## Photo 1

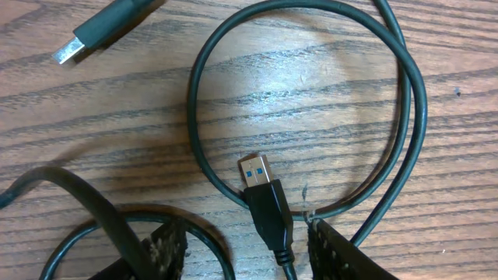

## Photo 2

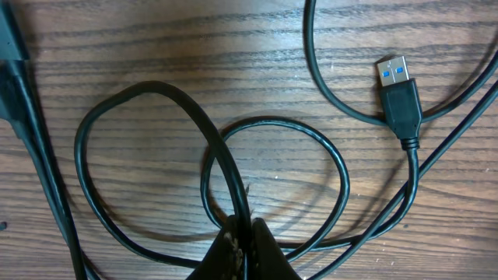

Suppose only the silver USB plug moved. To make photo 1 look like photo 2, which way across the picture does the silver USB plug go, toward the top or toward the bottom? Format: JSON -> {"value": "toward the top"}
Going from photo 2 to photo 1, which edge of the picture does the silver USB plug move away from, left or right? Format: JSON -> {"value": "right"}
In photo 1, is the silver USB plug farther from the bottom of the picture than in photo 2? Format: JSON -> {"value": "no"}
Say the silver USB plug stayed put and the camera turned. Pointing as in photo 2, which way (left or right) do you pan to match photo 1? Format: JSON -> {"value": "right"}
